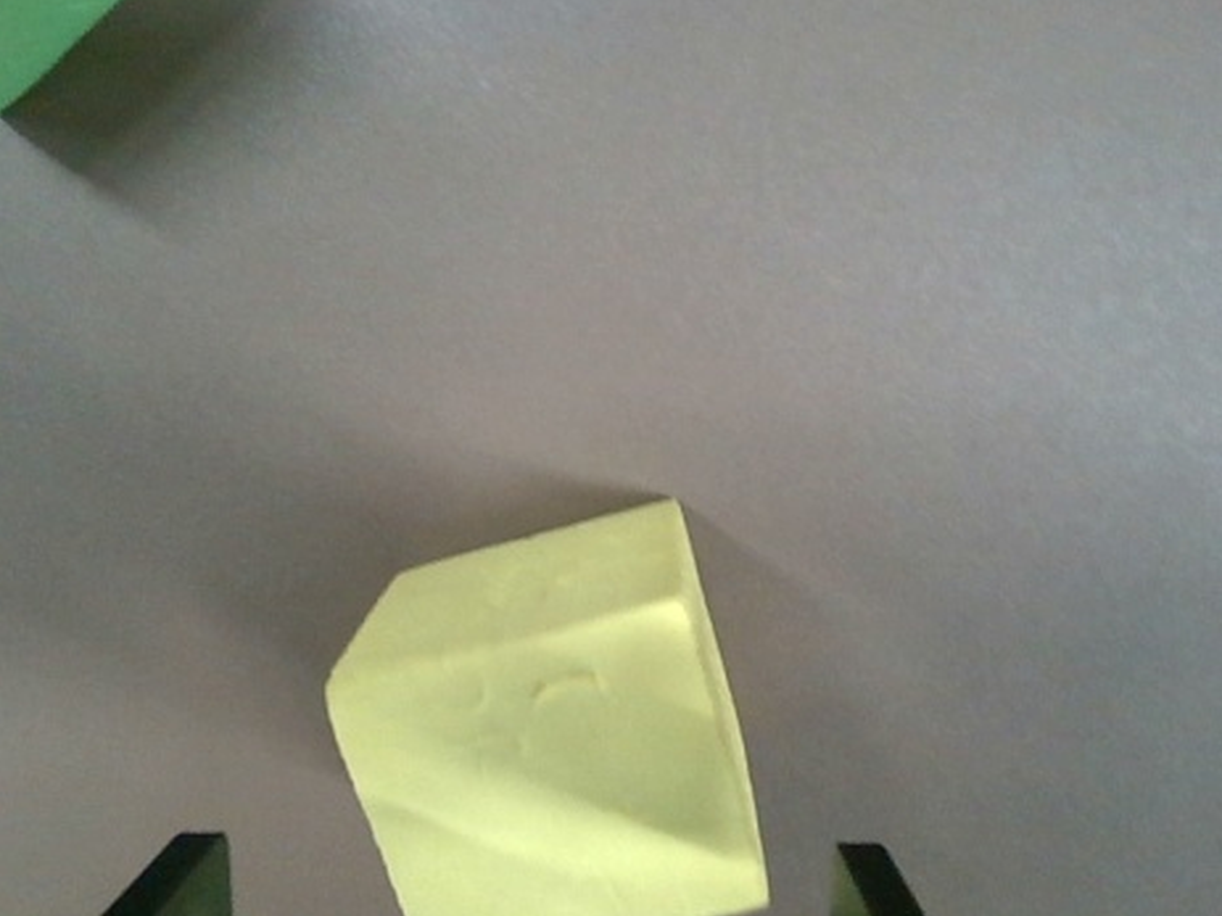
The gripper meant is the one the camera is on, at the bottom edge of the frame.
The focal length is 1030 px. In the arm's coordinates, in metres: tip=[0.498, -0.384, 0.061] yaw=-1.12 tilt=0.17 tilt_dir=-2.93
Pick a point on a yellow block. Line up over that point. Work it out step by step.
Yellow block: at (539, 735)
Where the gripper would land: (537, 867)
Error right in the picture ≈ 0.001 m
Error up in the picture ≈ 0.025 m
Picture right, in the arm's axes = (cos(yaw), sin(yaw)) = (cos(-1.12), sin(-1.12)) = (0.436, -0.900)
Picture up, in the arm's axes = (-sin(yaw), cos(yaw)) = (0.900, 0.436)
Move = error right × picture right + error up × picture up = 0.001 × (0.436, -0.900) + 0.025 × (0.900, 0.436) = (0.023, 0.010) m
New position = tip + move = (0.498, -0.384) + (0.023, 0.010) = (0.521, -0.374) m
Distance to move = √(0.023² + 0.010²) = 0.025 m
Lined up before the move (within 0.02 m)? 0.025 ≥ 0.02, so no
